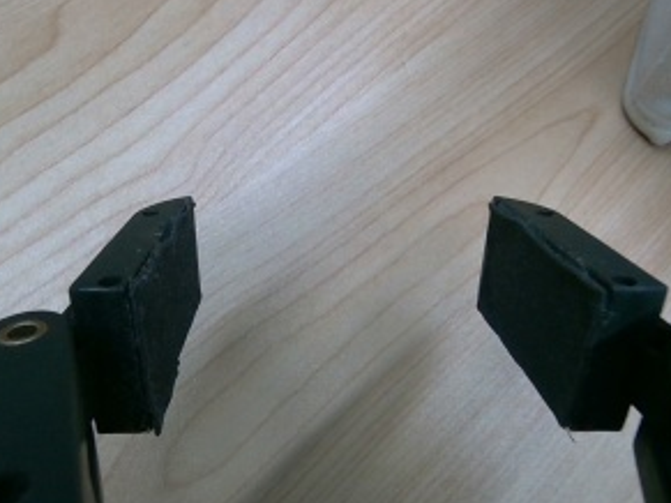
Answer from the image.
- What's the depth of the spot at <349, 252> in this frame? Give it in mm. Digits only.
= 128
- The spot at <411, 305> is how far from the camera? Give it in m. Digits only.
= 0.125
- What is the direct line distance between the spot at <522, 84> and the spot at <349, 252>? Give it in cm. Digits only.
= 7.8
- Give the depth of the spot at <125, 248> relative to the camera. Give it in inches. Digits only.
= 3.1
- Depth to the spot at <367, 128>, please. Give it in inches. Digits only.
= 5.6
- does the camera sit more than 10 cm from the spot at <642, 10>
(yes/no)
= yes
